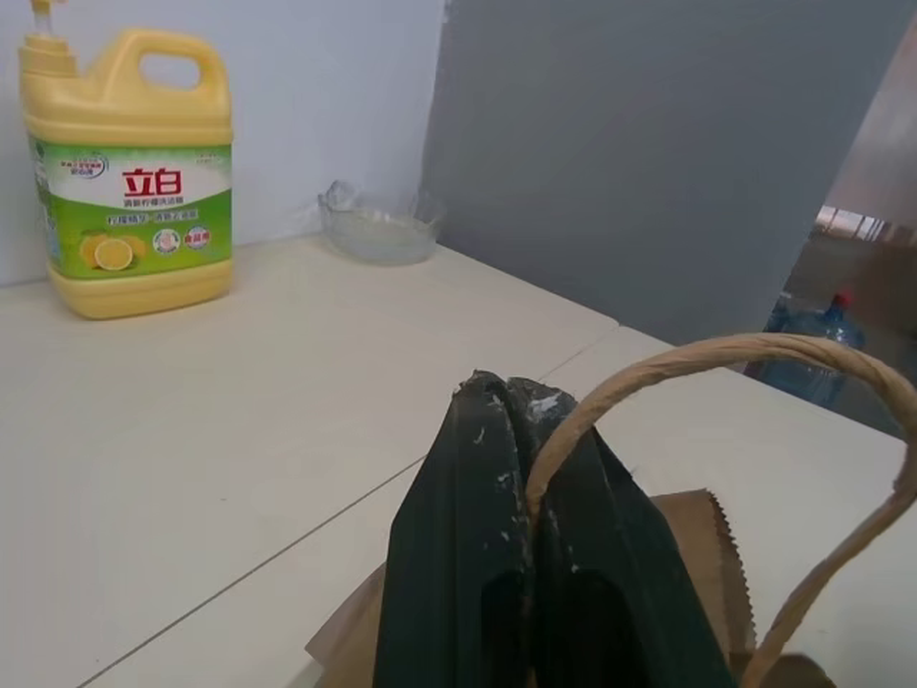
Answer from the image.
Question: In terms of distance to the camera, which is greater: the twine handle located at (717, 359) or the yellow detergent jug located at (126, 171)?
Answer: yellow detergent jug

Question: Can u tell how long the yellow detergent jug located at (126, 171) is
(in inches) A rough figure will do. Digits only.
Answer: 9

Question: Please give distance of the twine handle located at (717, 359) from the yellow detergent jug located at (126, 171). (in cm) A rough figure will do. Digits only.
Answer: 47

